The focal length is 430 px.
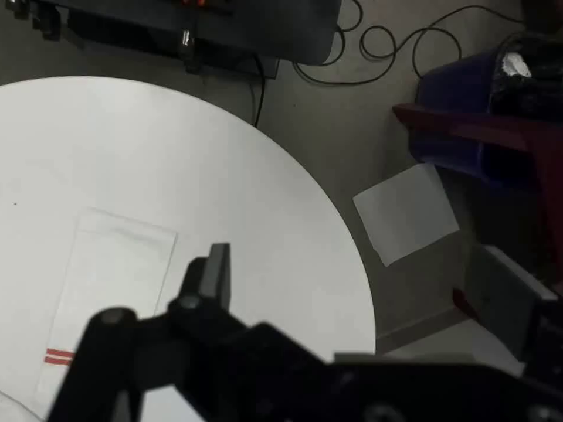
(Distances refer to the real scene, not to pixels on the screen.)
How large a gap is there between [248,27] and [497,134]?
0.590m

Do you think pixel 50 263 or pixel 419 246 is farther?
pixel 419 246

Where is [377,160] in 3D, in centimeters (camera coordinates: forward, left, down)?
(140.8, -31.0, -16.5)

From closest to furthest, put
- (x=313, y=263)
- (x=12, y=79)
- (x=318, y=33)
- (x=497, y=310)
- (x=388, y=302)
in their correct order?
(x=497, y=310)
(x=318, y=33)
(x=313, y=263)
(x=12, y=79)
(x=388, y=302)

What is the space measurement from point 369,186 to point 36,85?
1039mm

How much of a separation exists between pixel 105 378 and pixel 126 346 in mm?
10

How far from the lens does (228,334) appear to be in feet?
0.335

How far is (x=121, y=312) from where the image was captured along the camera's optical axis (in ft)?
0.348

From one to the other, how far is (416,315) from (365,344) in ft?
2.768

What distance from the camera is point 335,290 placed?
715 millimetres

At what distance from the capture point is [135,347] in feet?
0.321

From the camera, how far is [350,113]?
1.377 meters

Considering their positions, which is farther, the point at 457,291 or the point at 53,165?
the point at 457,291

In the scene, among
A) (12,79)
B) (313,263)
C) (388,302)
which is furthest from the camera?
(388,302)

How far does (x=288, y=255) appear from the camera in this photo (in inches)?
27.34

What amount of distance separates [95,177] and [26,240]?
141mm

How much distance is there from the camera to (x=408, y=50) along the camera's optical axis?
1368 millimetres

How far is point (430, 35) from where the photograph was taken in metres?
1.367

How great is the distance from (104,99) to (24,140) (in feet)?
0.428

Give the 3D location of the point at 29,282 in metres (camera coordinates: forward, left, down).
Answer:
(0.644, 0.384, 0.110)

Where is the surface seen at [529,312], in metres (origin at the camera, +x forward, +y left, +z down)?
(0.129, -0.073, 0.030)

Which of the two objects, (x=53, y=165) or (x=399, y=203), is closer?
(x=53, y=165)

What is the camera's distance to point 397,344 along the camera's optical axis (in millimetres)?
1467
